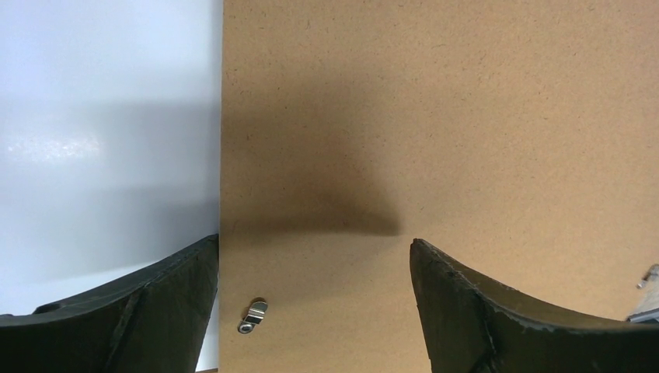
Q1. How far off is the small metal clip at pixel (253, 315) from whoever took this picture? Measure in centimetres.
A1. 16.1 cm

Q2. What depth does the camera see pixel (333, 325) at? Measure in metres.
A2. 0.179 m

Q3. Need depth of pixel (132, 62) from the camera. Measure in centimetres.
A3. 11.1 cm

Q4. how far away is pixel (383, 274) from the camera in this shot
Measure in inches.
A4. 6.8 in

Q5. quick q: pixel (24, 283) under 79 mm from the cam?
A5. nope

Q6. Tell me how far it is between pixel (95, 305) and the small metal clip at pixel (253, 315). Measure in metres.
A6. 0.096 m

